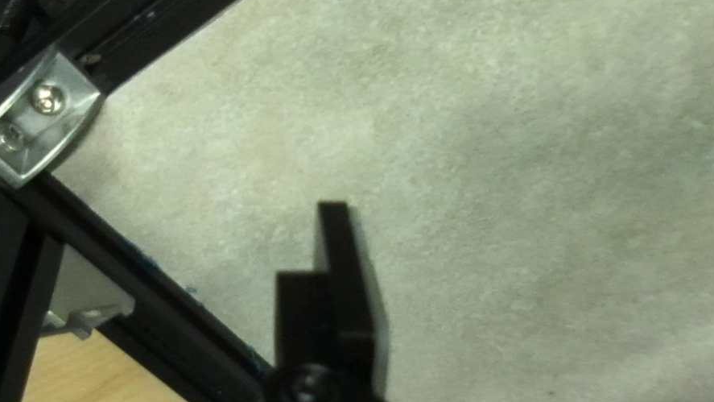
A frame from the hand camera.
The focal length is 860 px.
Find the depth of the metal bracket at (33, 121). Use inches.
8.5 inches
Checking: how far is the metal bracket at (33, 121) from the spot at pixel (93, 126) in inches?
0.7 inches
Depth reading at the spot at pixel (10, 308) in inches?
7.7 inches
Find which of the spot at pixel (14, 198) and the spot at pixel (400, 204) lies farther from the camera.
The spot at pixel (400, 204)
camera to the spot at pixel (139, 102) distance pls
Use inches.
8.9 inches
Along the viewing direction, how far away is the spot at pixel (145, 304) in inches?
9.8 inches
